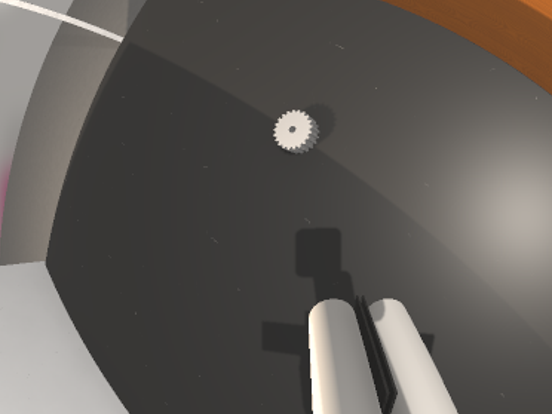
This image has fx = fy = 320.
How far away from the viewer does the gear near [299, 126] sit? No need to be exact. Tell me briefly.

The gear near [299, 126] is at a depth of 10 inches.

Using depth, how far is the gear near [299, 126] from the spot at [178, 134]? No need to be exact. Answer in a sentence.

The estimated distance from the spot at [178, 134] to the gear near [299, 126] is 7 inches.

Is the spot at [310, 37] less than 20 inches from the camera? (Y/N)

Y

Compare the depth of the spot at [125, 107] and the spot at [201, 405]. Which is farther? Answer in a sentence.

Out of the spot at [125, 107] and the spot at [201, 405], the one further from the camera is the spot at [125, 107].

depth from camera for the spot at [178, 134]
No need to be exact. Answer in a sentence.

The distance between the lens and the spot at [178, 134] is 14 inches.

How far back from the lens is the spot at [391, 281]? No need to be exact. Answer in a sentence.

The spot at [391, 281] has a depth from the camera of 9 inches.

